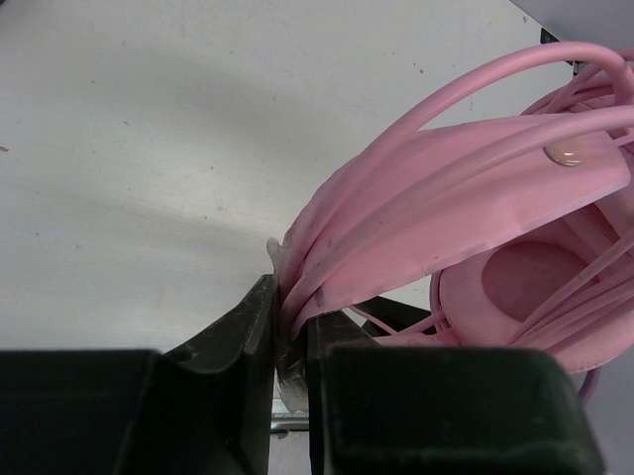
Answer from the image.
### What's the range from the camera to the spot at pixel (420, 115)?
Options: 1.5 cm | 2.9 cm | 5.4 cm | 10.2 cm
10.2 cm

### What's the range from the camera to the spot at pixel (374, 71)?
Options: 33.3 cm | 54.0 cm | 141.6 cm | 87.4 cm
54.0 cm

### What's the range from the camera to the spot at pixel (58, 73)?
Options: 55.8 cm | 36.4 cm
36.4 cm

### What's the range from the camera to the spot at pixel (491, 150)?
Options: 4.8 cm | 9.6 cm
9.6 cm

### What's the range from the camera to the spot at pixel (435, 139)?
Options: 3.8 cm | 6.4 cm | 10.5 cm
10.5 cm

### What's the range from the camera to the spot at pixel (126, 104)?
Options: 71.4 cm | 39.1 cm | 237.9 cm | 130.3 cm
39.1 cm

